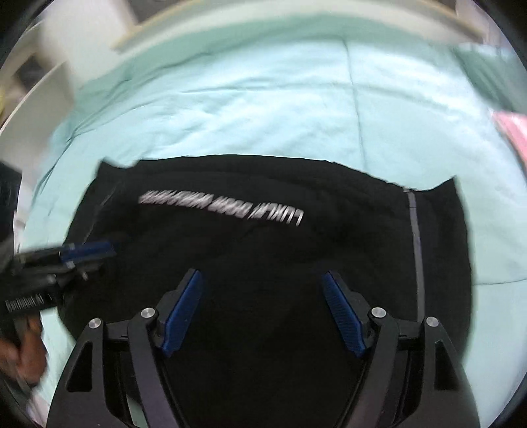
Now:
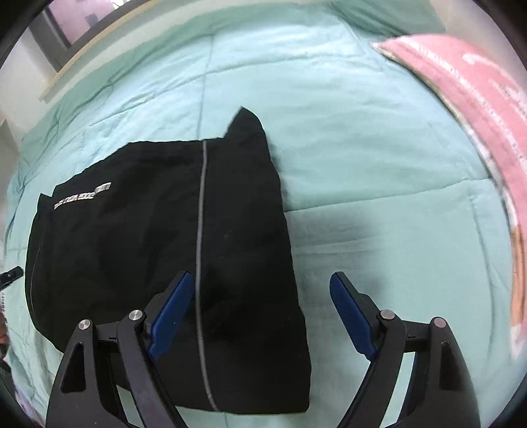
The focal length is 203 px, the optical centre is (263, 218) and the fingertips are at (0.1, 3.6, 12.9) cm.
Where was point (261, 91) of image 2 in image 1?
[424, 139]
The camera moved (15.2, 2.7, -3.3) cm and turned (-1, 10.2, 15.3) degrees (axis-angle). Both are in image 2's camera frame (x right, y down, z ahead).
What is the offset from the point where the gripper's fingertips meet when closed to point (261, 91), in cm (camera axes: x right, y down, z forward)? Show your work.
In image 1: (424, 139)
Lens distortion: too large to triangulate
Depth ≈ 26.1 cm
Right of the camera ≈ -0.3 cm
Down from the camera ≈ -19.1 cm
Offset = (right, down, depth) - fingertips = (-0.3, -19.1, 26.1) - (0.1, 3.6, 12.9) = (-0.4, -22.7, 13.2) cm
If I closed now, would that point be between the fingertips? no
